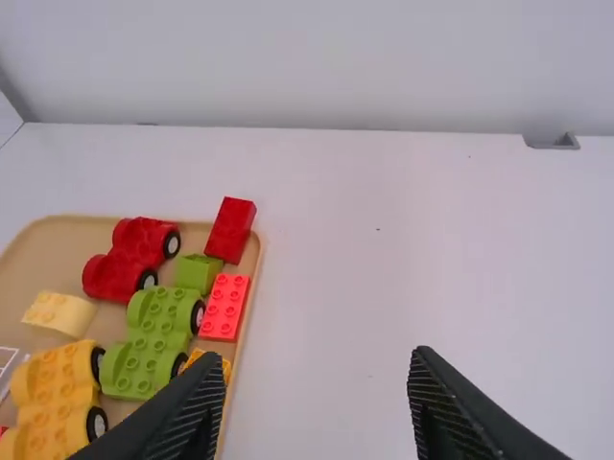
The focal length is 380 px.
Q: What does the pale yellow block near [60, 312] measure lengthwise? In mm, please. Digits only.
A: 52
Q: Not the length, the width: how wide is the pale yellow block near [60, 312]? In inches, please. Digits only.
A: 1.3
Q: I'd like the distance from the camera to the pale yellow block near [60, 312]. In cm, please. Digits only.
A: 32.2
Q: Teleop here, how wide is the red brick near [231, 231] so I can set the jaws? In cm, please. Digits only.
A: 3.8
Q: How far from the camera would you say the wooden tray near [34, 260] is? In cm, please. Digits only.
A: 38.3
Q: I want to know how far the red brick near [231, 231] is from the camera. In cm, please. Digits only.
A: 36.3
